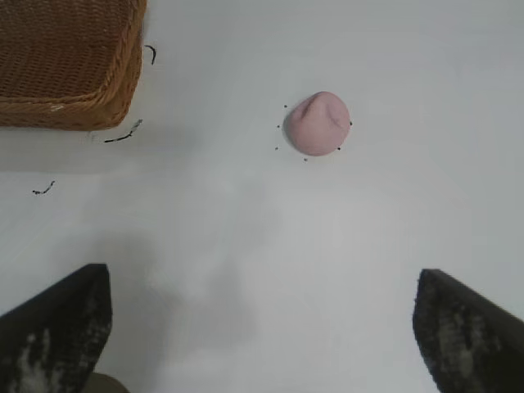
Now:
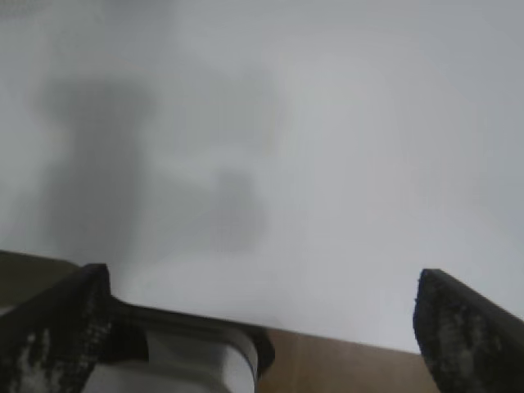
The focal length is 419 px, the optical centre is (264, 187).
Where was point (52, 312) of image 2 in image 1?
on the gripper
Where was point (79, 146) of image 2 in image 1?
[136, 278]
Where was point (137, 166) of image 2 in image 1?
[181, 295]
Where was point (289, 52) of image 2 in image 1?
[307, 205]
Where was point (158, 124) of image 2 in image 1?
[201, 260]
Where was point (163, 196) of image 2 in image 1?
[201, 322]
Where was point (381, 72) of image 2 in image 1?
[382, 221]
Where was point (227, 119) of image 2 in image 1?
[257, 256]
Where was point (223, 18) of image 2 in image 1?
[257, 181]
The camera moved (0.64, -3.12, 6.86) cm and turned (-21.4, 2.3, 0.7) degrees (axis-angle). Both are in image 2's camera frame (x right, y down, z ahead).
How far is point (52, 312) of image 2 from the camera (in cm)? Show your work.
Same point in image 1: it moves with the camera, so can't triangulate
Depth: about 9.0 cm
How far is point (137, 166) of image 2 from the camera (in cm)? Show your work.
Same point in image 1: (181, 295)
Lens distortion: small
Corrected for the turn = (181, 295) rotated by (21.4, -2.3, -0.7) degrees = (166, 137)
Disparity in x = 166 - 137 = 29 px
Pixels from centre = 166 - 264 = -98 px
Depth = (focal length * move right - pixels from centre * move ahead) / disparity = (419 * 0.64 - (-98) * 6.86) / 29 = (268.16 - (-672.28)) / 29 = 940.44 / 29 = 32.4 cm
